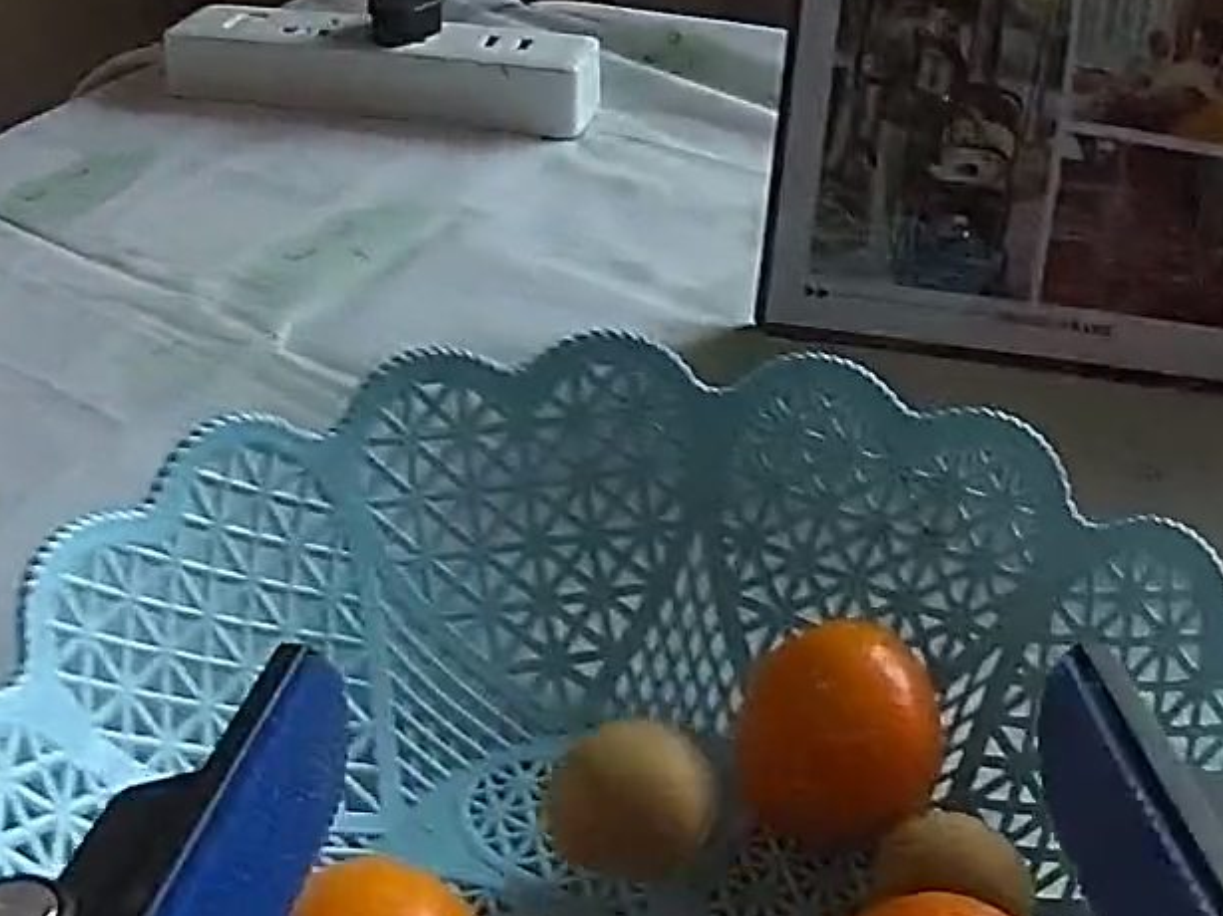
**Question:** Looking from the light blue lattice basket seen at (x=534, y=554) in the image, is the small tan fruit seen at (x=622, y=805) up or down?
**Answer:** down

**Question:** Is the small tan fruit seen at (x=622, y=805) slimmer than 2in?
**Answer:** yes

